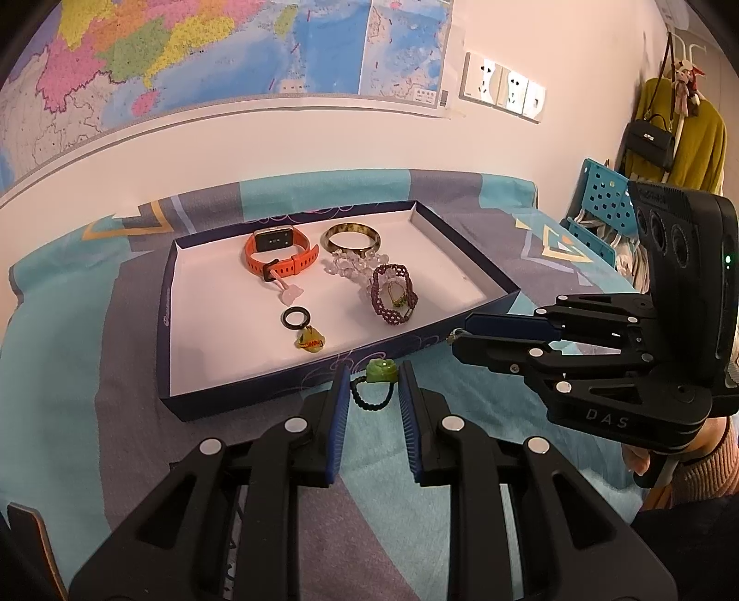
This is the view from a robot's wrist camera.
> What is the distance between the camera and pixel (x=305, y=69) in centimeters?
Somewhere near 25.9 centimetres.
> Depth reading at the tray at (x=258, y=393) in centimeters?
Depth: 15.8 centimetres.
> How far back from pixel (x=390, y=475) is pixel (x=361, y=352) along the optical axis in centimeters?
3.2 centimetres behind.
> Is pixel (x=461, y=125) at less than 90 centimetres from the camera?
yes
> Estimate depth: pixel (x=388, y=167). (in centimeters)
Somewhere near 40.7 centimetres.
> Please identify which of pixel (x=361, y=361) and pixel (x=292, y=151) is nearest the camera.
It's pixel (x=361, y=361).
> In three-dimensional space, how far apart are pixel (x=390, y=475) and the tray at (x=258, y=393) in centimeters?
Around 9.4 centimetres, point to point.
